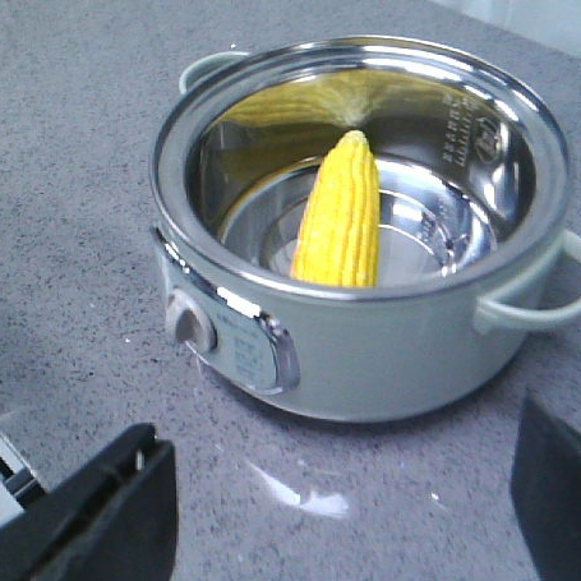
depth of the pot at (469, 147) (inches): 16.8
the pot at (469, 147) left/right from fingers (inches): right: 3.5
depth at the corn at (336, 249) (inches): 14.2
the pot at (469, 147) up/down from approach axis (gripper frame) (inches): up: 0.5
